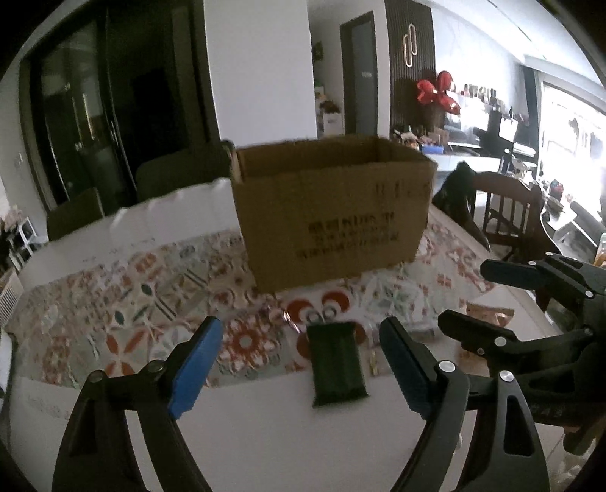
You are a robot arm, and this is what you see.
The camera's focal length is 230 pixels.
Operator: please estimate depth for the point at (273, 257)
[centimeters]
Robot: 25.4 cm
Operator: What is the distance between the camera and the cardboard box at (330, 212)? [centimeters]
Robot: 23.1 cm
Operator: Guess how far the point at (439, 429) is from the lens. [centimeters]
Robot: 4.2 cm
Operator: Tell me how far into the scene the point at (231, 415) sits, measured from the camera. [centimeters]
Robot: 17.7 cm
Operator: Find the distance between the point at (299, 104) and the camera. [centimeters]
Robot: 117.7 cm
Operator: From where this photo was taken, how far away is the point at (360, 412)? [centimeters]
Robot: 17.3 cm
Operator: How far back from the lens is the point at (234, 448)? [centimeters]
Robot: 15.0 cm
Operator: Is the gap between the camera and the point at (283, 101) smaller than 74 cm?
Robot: no
